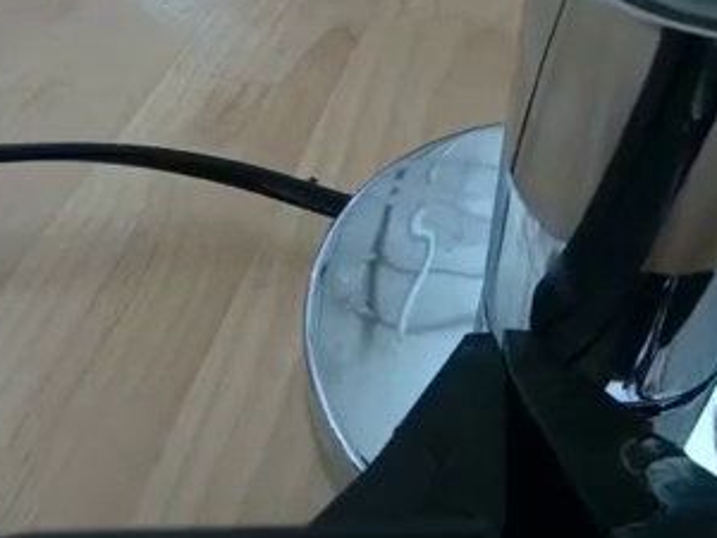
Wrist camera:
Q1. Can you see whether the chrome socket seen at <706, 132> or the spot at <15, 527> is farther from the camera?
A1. spot at <15, 527>

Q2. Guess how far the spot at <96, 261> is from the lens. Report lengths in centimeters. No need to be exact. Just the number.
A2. 16

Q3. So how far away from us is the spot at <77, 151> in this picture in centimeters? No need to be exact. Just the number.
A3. 17

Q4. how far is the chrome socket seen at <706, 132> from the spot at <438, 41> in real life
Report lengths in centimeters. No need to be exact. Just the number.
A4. 15

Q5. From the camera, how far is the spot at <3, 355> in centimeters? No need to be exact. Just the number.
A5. 14

